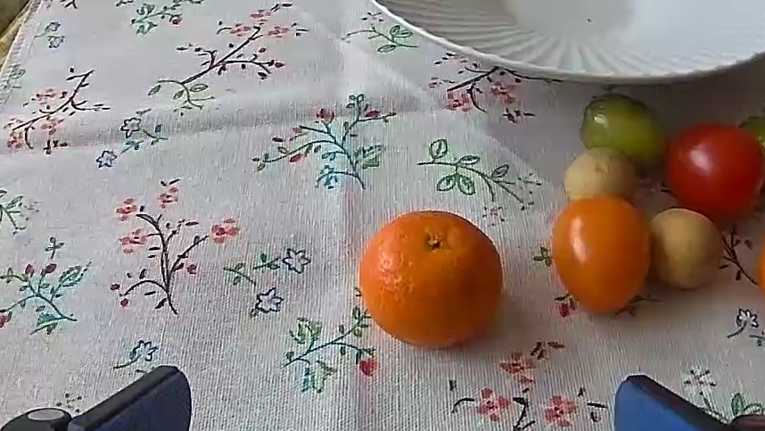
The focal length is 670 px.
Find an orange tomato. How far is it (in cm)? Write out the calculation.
Position in the image: (599, 236)
Edges: (601, 197), (601, 313)
Apparent size = 313 − 197 = 116 px
True size ≈ 3.6 cm
Distance from the camera = focal length × true size ÷ apparent size = 670 × 3.6 ÷ 116 = 20.8 cm
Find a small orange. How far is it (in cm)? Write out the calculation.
Position in the image: (431, 272)
Edges: (358, 278), (502, 278)
Apparent size = 502 − 358 = 144 px
True size ≈ 4.2 cm
Distance from the camera = focal length × true size ÷ apparent size = 670 × 4.2 ÷ 144 = 19.5 cm
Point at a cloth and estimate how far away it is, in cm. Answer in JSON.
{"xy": [198, 135], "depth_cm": 26.6}
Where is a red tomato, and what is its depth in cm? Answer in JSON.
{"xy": [713, 163], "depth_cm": 21.0}
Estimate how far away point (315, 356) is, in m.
0.20
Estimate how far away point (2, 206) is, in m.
0.25
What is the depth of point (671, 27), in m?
0.28
